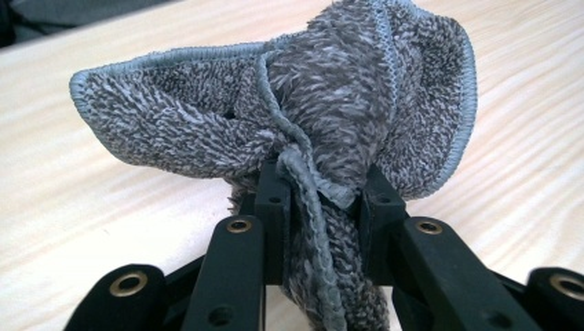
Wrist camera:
Distance of the spot at (269, 181) from the lens in cm? Leave out the unit. -> 8.7
In this picture, how far from the camera is the towel located at (324, 116) in cm? Leave out the unit. -> 8.9
How far is the spot at (18, 181) from me, looking through this camera in cm? Leave out the unit. -> 18.9
